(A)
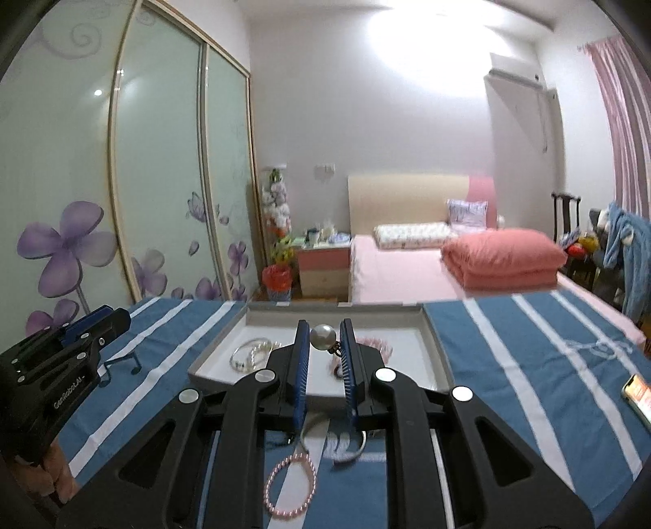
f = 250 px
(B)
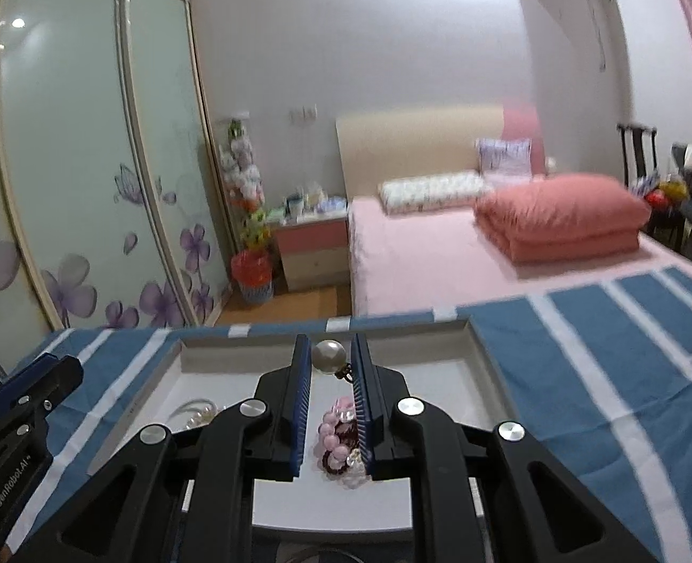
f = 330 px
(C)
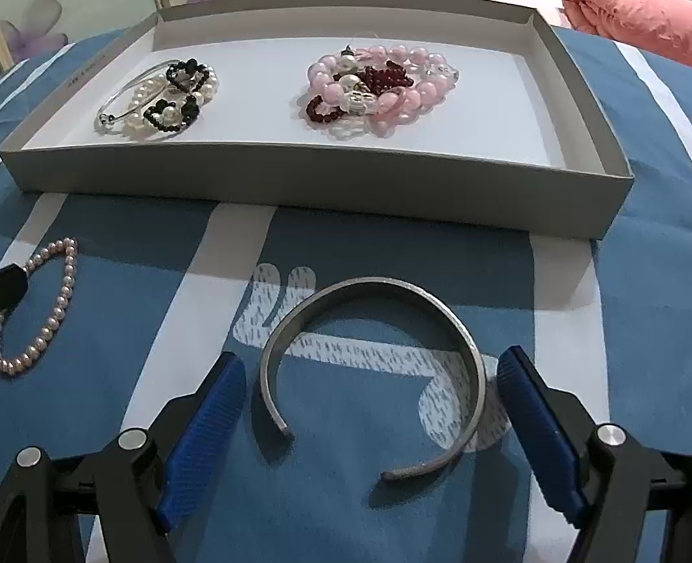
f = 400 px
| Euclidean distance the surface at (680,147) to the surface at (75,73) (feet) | 1.4 |
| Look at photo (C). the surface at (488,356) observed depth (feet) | 0.4 |
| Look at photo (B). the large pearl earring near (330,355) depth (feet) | 0.4 |
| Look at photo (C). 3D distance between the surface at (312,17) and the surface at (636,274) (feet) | 0.9 |
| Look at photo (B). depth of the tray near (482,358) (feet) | 0.9 |
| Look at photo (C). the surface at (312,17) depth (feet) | 0.9 |
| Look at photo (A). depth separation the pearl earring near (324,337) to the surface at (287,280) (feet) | 6.6 |
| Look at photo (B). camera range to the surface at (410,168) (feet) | 6.8 |
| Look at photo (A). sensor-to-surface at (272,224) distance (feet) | 7.3 |
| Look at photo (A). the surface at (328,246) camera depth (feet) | 6.8 |
